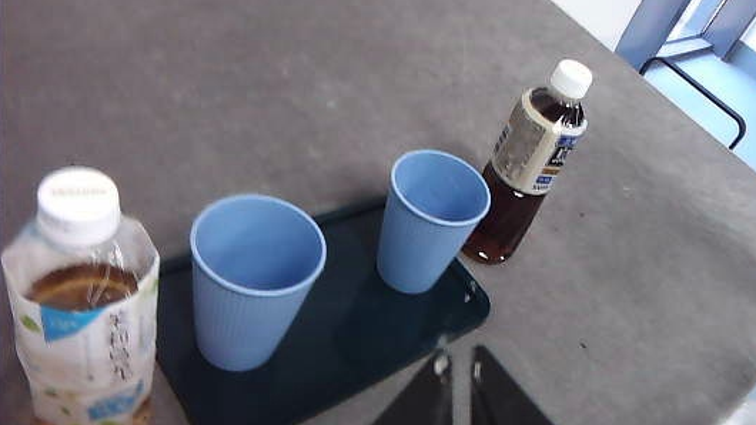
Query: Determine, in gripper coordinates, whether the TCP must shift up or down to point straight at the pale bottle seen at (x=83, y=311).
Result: The gripper should go down.
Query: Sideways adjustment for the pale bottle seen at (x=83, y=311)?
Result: It's 17.5 cm to the left.
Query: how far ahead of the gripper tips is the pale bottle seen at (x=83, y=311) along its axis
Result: That'd be 15.9 cm.
